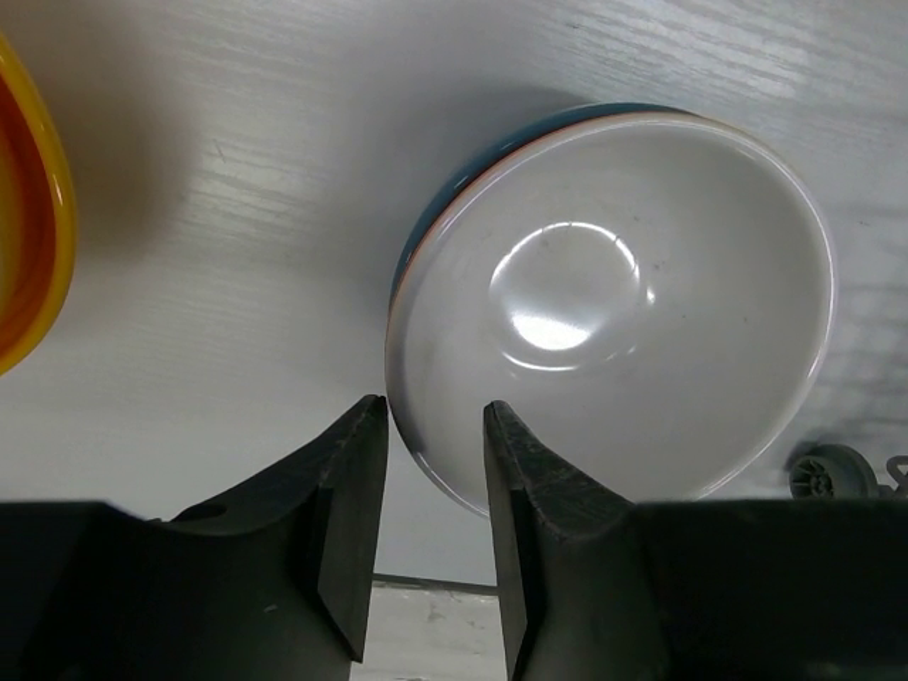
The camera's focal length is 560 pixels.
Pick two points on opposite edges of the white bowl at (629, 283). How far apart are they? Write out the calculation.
Physical size: about 11.8 cm
Edge pixels: (388, 325), (833, 293)
Apparent size = sqrt((833 - 388)^2 + (325 - 293)^2) = 446 px
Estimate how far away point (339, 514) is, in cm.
10.1
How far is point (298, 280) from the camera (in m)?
0.184
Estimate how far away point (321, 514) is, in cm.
8.9
